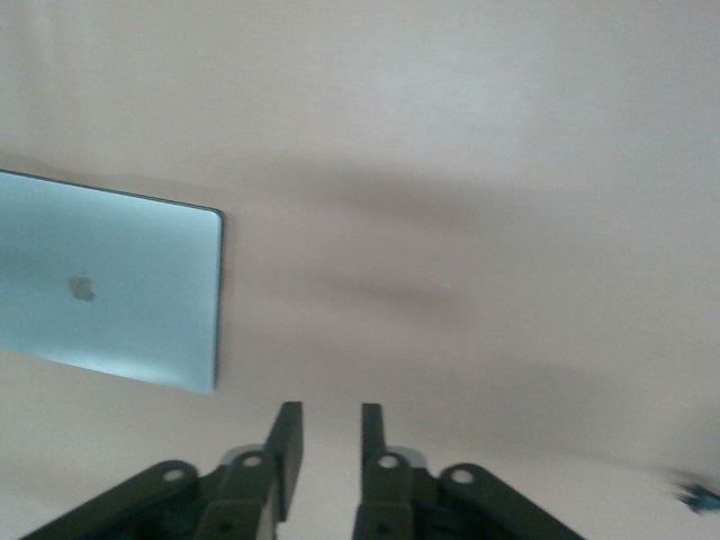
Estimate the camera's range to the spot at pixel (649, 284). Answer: 0.399 metres
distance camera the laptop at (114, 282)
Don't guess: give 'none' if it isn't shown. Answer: 0.459 metres
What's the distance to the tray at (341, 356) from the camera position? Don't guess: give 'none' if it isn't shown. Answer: none
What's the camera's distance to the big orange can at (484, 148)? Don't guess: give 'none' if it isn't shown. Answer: none
